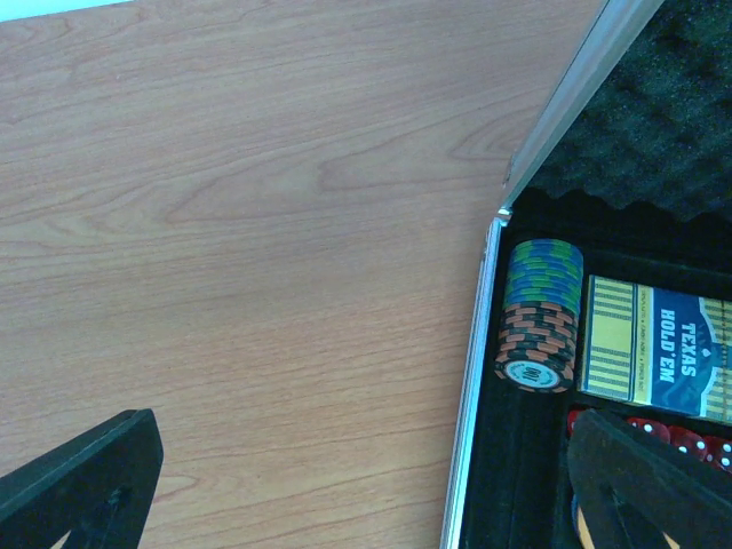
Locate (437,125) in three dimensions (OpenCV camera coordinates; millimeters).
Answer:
(54, -108, 316)

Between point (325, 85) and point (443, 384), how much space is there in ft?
0.757

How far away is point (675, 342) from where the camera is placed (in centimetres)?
23.3

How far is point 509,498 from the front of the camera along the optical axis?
231 millimetres

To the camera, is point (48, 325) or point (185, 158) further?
point (185, 158)

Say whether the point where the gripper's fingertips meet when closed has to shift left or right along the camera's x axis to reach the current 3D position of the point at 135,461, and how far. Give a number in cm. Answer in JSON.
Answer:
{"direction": "left", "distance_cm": 4.5}

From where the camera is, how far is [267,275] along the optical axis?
0.284 m

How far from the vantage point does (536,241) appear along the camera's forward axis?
24.1 cm

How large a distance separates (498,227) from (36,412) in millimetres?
291

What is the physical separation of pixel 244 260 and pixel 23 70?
253 millimetres

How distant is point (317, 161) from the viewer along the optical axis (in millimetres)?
311

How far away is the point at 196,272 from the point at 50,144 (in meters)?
0.160

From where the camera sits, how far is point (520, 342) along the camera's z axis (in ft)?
0.735

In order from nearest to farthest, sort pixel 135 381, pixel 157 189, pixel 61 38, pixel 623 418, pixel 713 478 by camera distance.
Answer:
1. pixel 713 478
2. pixel 623 418
3. pixel 135 381
4. pixel 157 189
5. pixel 61 38

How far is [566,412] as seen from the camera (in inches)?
9.10

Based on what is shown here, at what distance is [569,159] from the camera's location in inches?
8.53

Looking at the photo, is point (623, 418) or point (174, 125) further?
point (174, 125)

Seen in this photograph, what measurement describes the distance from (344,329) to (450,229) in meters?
0.094

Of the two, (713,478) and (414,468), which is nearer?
(713,478)

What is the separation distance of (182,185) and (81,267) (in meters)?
0.084

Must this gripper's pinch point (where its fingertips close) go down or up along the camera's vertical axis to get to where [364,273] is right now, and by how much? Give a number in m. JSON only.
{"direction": "up", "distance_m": 0.036}

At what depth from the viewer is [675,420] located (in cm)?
22.9

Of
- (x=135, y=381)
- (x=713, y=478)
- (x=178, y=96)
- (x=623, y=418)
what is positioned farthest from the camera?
(x=178, y=96)

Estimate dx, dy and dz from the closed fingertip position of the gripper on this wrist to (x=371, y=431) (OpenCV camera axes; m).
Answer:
(0.005, 0.052, 0.155)

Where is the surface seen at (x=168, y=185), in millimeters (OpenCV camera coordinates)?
(-134, -63, 309)

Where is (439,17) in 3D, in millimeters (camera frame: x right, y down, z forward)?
(62, -205, 350)

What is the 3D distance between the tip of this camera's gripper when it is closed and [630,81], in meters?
0.162
